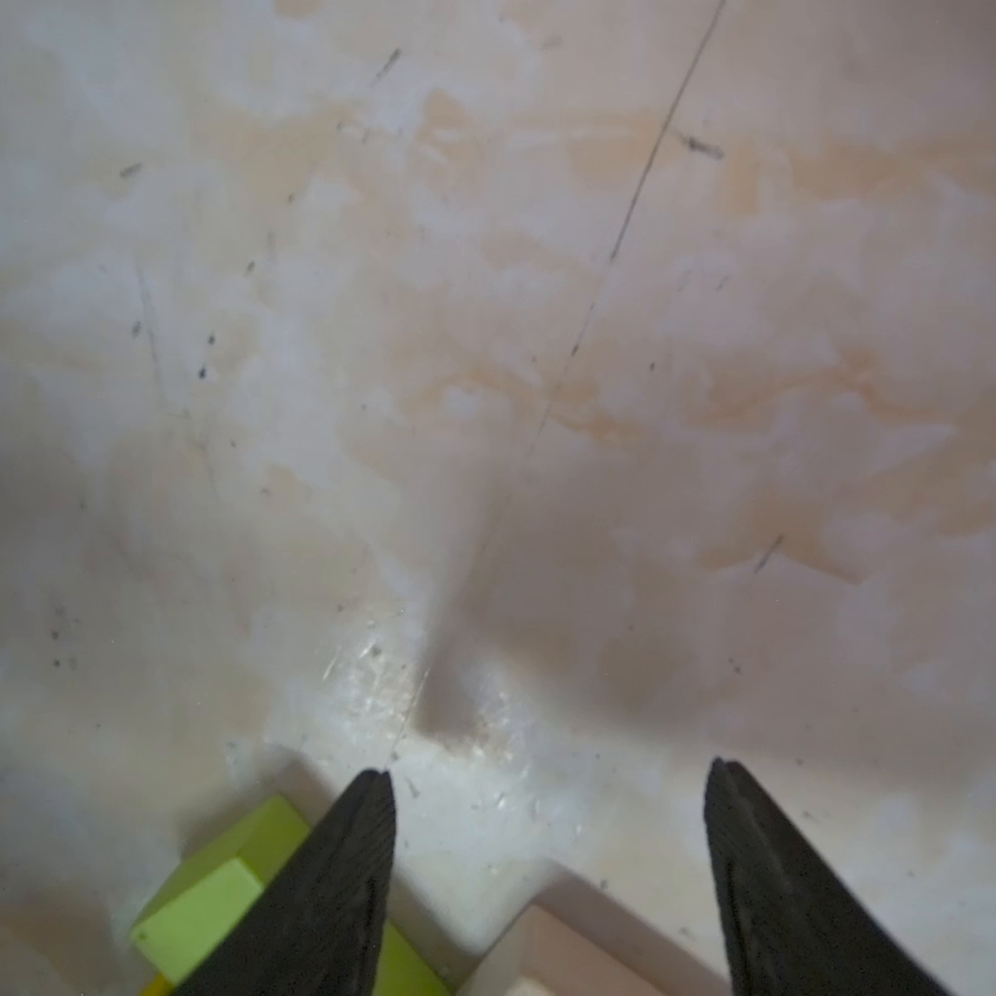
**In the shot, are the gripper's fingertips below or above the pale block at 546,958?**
above

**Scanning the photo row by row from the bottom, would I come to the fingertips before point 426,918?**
no

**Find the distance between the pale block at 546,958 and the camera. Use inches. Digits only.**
4.2

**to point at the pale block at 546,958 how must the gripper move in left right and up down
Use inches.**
left by 0.0, down by 1.4

